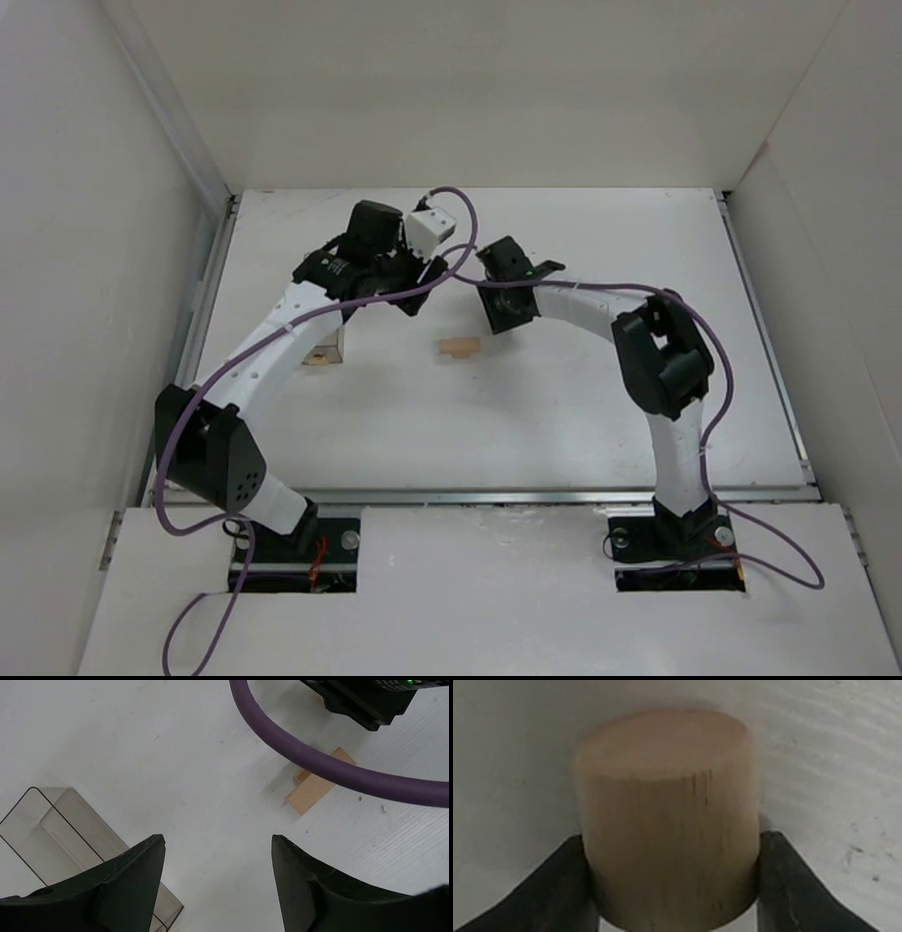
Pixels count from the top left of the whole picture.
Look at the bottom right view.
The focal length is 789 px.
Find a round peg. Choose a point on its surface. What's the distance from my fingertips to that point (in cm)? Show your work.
Where the fingertips would meet: pixel (679, 851), depth: about 14.9 cm
Round peg: pixel (664, 804), depth: about 11.6 cm
Forward = object depth - fingertip depth = 11.6 - 14.9 = -3.3 cm
Right of the fingertips: about -0.1 cm
Down from the fingertips: about -1.1 cm
Straight-line distance = sqrt(forward^2 + right^2 + down^2) = sqrt((-3.3)^2 + (-0.1)^2 + (-1.1)^2) = 3.5 cm
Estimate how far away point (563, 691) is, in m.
0.139
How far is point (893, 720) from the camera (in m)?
0.142
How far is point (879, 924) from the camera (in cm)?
15.9
